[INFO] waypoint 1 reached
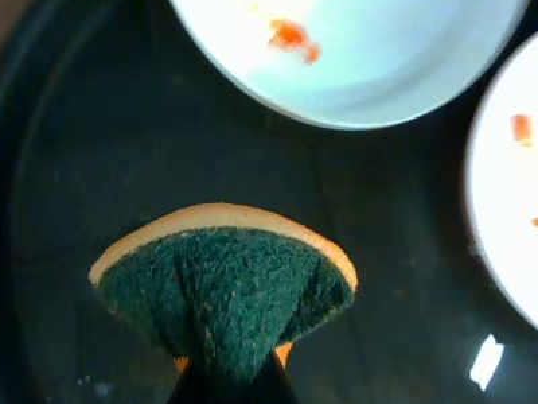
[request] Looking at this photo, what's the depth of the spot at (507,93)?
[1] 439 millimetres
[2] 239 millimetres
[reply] [2]
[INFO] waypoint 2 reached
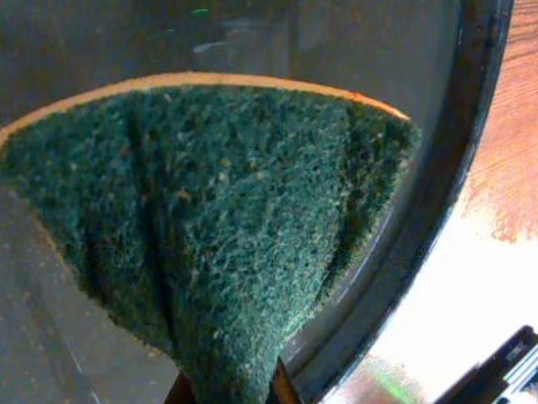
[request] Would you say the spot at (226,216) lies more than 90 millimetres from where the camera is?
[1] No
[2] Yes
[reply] [1]
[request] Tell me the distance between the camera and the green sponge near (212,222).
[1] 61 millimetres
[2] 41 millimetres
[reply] [1]
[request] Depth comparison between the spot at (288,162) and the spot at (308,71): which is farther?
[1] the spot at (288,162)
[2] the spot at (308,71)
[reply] [2]
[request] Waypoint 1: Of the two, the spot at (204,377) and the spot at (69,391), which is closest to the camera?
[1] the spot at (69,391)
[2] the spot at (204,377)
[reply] [2]
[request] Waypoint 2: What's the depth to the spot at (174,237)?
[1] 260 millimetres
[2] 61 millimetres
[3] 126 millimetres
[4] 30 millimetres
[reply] [2]
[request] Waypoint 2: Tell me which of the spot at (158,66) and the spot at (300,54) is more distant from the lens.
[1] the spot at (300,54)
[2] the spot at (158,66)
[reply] [1]
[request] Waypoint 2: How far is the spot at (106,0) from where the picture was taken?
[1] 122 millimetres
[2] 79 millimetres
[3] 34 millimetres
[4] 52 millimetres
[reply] [1]
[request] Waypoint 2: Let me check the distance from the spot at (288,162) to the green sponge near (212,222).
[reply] 14 millimetres
